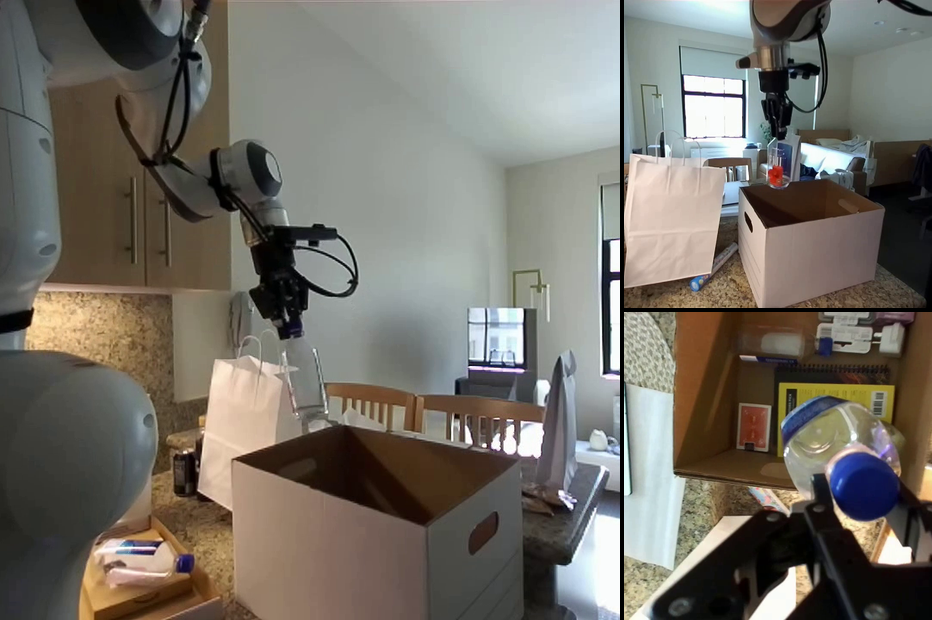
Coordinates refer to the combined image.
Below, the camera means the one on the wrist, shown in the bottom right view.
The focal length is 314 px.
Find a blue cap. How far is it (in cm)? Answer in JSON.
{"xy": [865, 483], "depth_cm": 15.0}
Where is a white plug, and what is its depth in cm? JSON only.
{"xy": [891, 338], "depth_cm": 52.8}
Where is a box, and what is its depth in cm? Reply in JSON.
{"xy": [701, 389], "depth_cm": 46.0}
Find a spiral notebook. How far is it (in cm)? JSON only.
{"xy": [833, 375], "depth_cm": 59.4}
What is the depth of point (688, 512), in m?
0.583
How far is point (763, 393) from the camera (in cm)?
62.2
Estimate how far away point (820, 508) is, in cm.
12.8
